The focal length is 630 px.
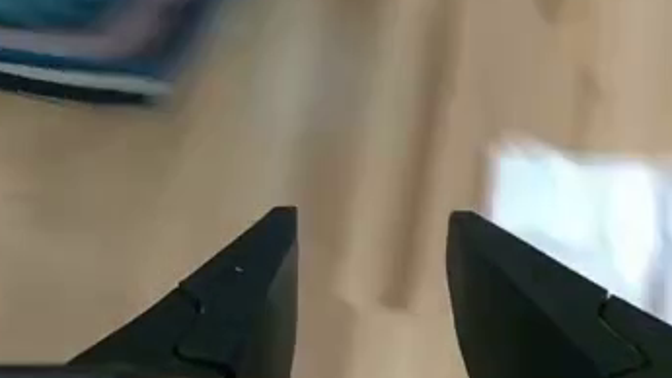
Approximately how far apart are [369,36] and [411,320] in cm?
17.7

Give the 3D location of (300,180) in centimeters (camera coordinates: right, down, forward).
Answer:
(-2.1, -0.6, 37.3)

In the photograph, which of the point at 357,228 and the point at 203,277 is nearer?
the point at 203,277

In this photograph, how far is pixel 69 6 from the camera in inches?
10.58

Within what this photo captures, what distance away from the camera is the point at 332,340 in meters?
0.362

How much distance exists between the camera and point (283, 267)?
0.083m

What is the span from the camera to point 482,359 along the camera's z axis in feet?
0.304

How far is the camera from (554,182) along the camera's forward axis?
410 millimetres

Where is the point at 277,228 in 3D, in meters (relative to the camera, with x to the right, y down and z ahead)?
(-0.009, 0.006, 0.096)

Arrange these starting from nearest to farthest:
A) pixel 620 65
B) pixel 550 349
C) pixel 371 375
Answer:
pixel 550 349
pixel 371 375
pixel 620 65

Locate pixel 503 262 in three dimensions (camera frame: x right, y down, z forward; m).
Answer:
(0.022, 0.010, 0.085)

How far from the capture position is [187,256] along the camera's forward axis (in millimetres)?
352

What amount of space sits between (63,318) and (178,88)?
0.463 ft

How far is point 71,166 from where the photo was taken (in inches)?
13.63

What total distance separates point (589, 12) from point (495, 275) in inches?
16.15

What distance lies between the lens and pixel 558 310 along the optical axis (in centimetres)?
7.3

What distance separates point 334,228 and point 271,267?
0.956 ft

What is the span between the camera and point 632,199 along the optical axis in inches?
16.53

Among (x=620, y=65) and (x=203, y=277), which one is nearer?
(x=203, y=277)

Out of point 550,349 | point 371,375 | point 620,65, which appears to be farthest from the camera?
point 620,65

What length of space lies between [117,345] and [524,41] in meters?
0.408

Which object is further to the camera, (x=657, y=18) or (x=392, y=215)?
(x=657, y=18)

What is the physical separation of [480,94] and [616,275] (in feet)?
0.470
